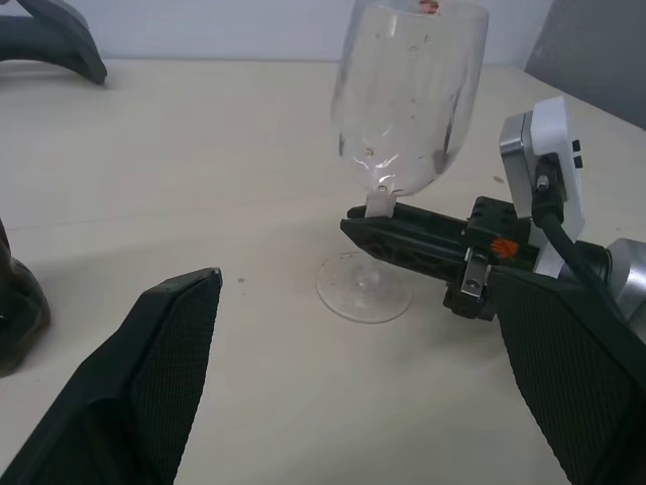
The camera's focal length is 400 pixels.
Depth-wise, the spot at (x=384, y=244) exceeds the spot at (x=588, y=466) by 16.0 cm.
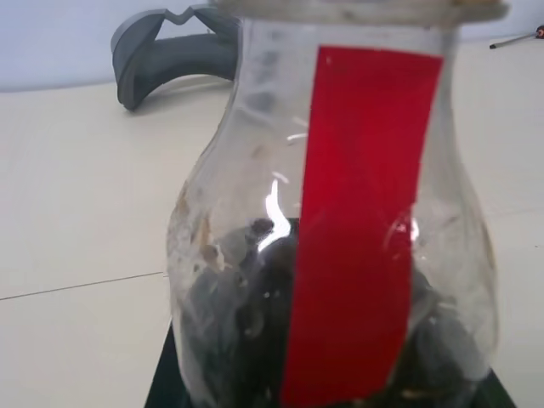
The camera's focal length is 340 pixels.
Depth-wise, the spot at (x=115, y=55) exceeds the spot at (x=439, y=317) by 25.3 cm.
